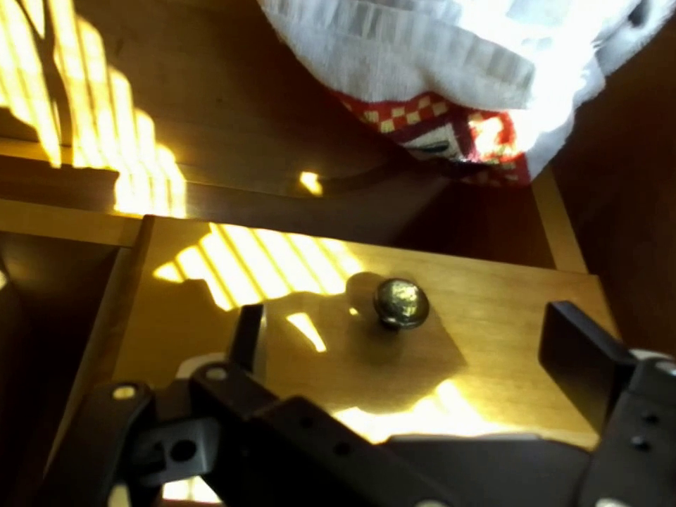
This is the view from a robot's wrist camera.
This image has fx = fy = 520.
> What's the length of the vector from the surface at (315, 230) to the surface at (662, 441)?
Estimated: 0.392 metres.
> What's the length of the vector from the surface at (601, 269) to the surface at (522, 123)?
Estimated: 0.208 metres.
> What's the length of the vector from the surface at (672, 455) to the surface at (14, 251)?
Estimated: 0.256 metres.
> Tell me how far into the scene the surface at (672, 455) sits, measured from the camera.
It's roughly 0.085 metres from the lens.
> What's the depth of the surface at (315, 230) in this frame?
About 0.470 metres from the camera.
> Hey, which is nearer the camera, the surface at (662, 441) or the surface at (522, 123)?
The surface at (662, 441), by the look of it.
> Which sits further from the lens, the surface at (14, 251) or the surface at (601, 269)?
The surface at (601, 269) is deeper.
